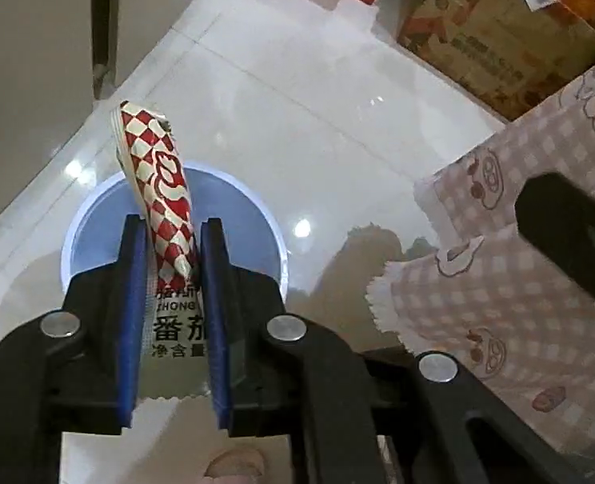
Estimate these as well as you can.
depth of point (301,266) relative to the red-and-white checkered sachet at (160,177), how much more 29 inches
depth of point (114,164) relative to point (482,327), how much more 16 inches
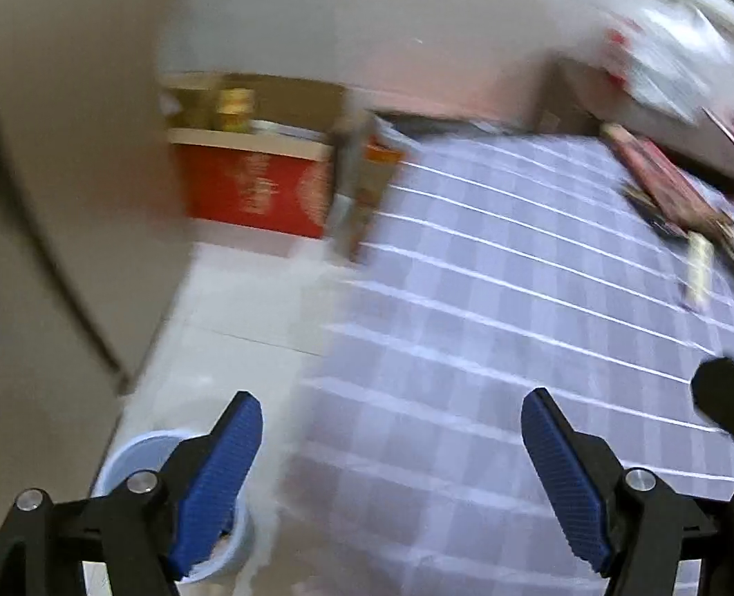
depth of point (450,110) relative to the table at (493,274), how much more 33 inches
